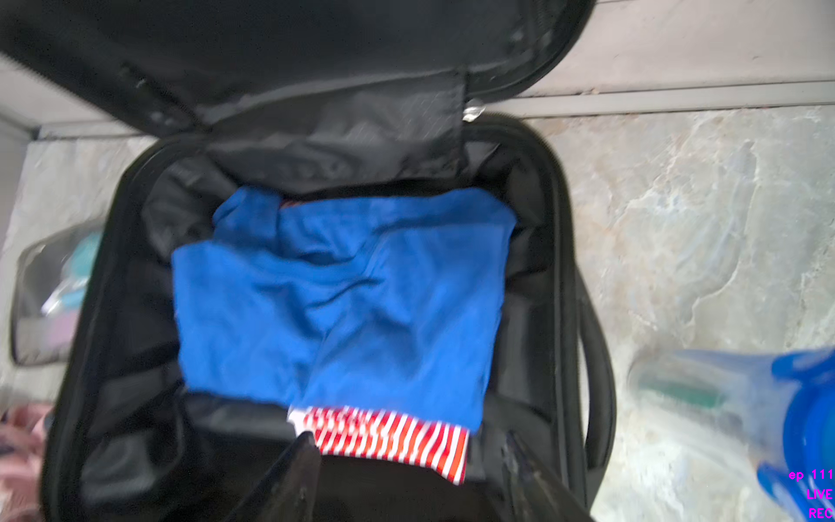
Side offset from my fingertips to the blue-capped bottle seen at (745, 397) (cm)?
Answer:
From here, 18.8 cm right.
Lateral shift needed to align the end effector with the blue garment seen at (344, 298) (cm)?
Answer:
Something like 4.8 cm left.
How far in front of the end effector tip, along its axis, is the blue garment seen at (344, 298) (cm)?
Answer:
I'd say 15.7 cm.
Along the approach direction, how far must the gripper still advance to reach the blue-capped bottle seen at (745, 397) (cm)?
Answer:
Still 5.2 cm.
